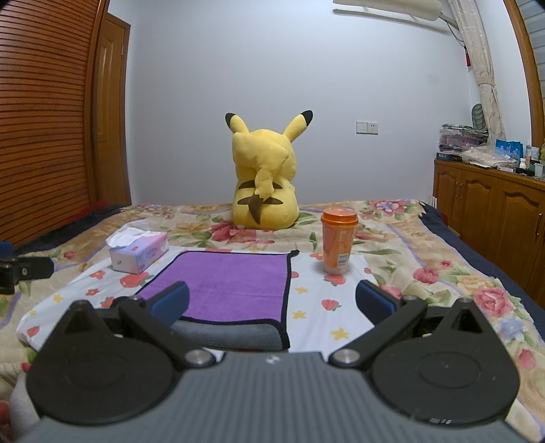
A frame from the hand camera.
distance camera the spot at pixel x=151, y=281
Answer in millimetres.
Roughly 490 millimetres.
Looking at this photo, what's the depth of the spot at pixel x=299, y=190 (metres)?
Roughly 1.869 metres.
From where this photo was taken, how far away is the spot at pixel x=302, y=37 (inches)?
Roughly 59.8 inches.
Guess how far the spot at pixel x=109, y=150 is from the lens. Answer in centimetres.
Roughly 164.0 centimetres.
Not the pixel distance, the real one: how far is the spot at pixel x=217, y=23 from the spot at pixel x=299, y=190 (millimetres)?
Roughly 1535 millimetres.
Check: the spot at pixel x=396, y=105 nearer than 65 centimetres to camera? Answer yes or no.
No.
